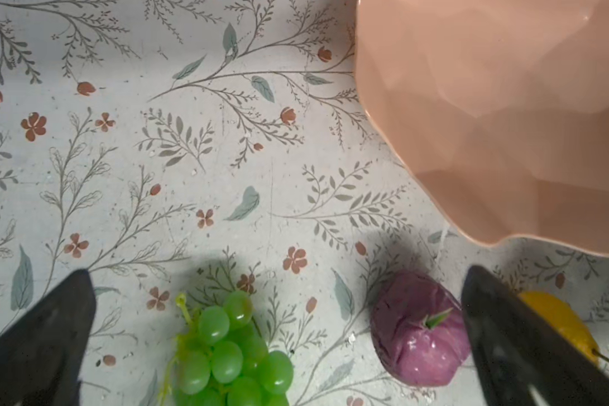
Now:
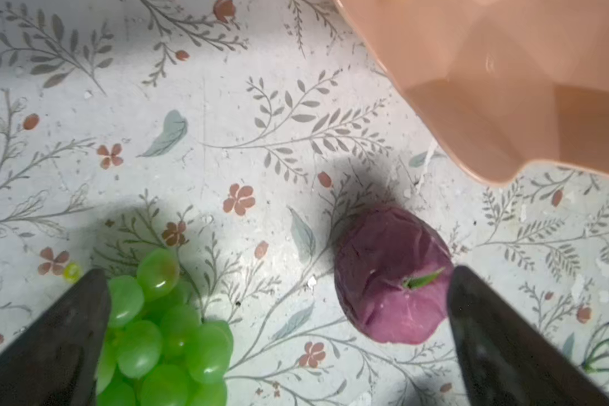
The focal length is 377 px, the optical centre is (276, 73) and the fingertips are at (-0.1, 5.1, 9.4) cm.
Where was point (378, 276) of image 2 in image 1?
[404, 320]
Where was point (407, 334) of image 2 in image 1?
[430, 372]
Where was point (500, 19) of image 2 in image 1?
[488, 128]
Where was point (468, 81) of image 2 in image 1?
[465, 172]
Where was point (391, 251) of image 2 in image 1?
[414, 301]
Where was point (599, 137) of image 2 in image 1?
[570, 219]
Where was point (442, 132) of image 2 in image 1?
[445, 208]
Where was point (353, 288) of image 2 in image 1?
[385, 332]
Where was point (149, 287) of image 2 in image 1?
[233, 317]
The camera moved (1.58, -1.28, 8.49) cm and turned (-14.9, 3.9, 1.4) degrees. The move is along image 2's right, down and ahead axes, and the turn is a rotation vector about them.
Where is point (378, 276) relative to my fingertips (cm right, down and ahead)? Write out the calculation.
Match in image 1: (404, 320)
Lens distortion: small
Without the rotation = (404, 320) rotated by (14.9, -3.9, -1.4) degrees = (367, 192)
Parallax in y = 192 - 276 = -84 px
Pixels from centre = 192 - 73 = 119 px
Depth = (focal length · move down - pixels from centre · move ahead) / parallax = (377 · (-1.28) - 119 · 8.49) / (-84) = (-482.56 - 1010.31) / (-84) = -1492.87 / (-84) = 17.8 cm
Right of the camera ≈ 4.8 cm
Down from the camera ≈ 9.0 cm
From the fingertips = (right, down, depth) - fingertips = (4.8, 9.0, 17.8) - (-0.1, 5.1, 9.4) = (4.9, 3.9, 8.4) cm
Between the fingers? no
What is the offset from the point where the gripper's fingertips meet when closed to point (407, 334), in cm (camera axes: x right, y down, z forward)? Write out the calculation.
Match in image 1: (430, 372)
Lens distortion: small
Without the rotation = (430, 372) rotated by (14.9, -3.9, -1.4) degrees = (386, 230)
Parallax in y = 230 - 334 = -104 px
Pixels from centre = 230 - 73 = 157 px
Depth = (focal length · move down - pixels from centre · move ahead) / parallax = (377 · (-1.28) - 157 · 8.49) / (-104) = (-482.56 - 1332.93) / (-104) = -1815.49 / (-104) = 17.5 cm
Right of the camera ≈ 6.1 cm
Down from the camera ≈ 11.4 cm
From the fingertips = (right, down, depth) - fingertips = (6.1, 11.4, 17.5) - (-0.1, 5.1, 9.4) = (6.2, 6.3, 8.1) cm
Between the fingers? no
